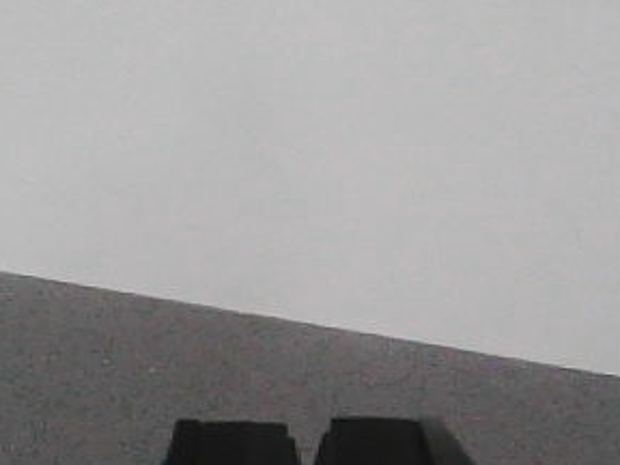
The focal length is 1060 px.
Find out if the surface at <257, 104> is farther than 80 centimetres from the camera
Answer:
no
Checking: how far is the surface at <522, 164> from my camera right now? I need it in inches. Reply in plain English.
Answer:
In camera coordinates, the surface at <522, 164> has a depth of 24.5 inches.
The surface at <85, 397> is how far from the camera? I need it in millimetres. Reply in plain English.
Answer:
From the lens, the surface at <85, 397> is about 611 millimetres away.
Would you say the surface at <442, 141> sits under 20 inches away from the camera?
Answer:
no
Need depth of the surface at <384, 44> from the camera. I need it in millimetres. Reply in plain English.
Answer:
The camera is separated from the surface at <384, 44> by 615 millimetres.
